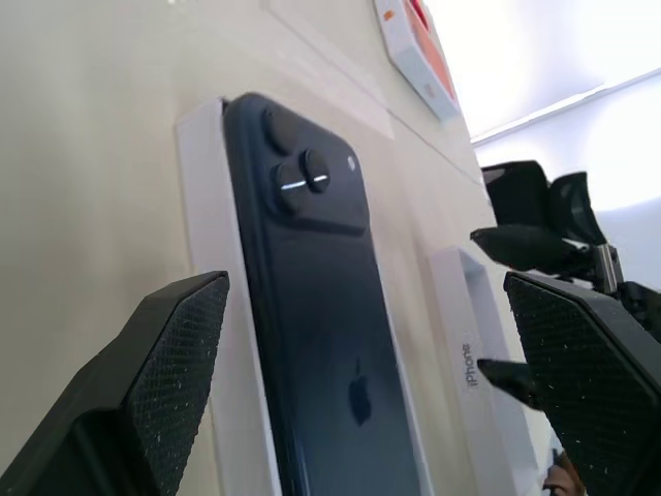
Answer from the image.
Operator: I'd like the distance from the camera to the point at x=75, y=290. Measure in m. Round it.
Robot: 0.10 meters.
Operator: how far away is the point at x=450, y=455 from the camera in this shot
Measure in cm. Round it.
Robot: 27 centimeters.
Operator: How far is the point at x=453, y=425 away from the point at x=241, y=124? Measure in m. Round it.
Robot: 0.25 meters.
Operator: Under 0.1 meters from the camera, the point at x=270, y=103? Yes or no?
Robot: No.
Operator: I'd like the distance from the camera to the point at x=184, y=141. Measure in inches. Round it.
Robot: 5 inches.
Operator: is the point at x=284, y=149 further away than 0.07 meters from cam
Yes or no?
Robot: Yes.
